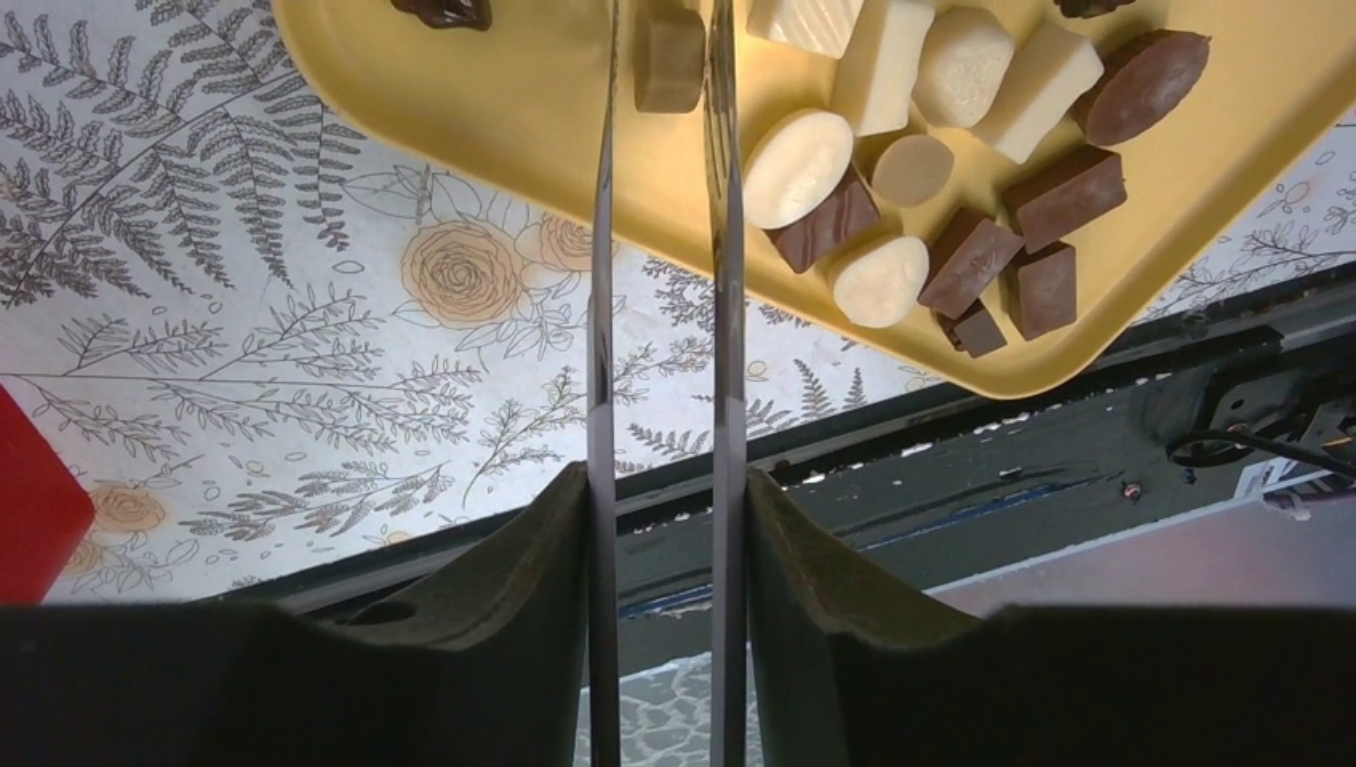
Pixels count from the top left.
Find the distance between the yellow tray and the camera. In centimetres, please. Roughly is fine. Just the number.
19
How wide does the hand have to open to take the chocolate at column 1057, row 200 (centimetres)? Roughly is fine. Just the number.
2
